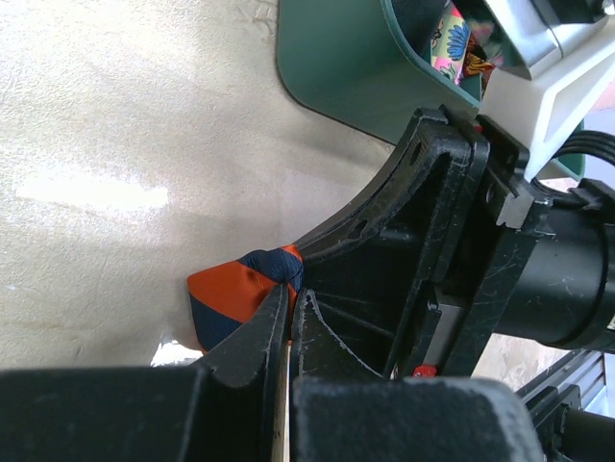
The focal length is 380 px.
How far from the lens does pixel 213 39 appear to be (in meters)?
0.187

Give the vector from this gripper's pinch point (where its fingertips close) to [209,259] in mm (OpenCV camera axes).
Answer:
(-42, -12, 32)

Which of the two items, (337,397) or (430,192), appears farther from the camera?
(430,192)

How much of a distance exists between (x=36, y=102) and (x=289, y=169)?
119mm

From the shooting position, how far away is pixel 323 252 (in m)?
0.141

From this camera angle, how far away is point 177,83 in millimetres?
173

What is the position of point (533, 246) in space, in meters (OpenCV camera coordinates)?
(0.062, 0.004, 0.104)

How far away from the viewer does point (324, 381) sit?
3.3 cm

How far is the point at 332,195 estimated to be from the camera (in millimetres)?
239

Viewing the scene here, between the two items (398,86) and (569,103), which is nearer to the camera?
(569,103)

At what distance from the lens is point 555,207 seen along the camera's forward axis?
5.15 inches

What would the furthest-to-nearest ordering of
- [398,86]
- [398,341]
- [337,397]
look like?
[398,86], [398,341], [337,397]

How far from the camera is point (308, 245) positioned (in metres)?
0.155

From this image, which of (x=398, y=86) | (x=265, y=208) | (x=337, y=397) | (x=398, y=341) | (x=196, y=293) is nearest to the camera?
(x=337, y=397)

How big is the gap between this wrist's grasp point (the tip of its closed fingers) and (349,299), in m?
0.023

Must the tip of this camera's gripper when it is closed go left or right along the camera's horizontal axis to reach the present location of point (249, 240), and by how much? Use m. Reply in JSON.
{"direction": "left", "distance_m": 0.025}

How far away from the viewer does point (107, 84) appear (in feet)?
0.502

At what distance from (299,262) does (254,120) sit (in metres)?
0.097

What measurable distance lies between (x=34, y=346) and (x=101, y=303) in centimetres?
2.5

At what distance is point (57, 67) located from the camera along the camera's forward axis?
0.464 feet

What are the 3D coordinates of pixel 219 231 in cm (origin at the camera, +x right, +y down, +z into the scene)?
(-4.6, -0.1, 18.4)

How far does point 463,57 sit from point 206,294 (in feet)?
0.625

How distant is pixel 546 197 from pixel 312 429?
0.093 metres

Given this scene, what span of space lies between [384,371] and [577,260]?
3.12 inches

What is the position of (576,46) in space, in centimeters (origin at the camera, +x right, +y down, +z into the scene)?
(7.0, -5.0, 9.9)

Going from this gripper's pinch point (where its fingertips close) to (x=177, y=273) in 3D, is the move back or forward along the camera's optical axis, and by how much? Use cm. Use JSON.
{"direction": "forward", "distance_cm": 2.1}

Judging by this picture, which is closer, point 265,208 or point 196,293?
point 196,293
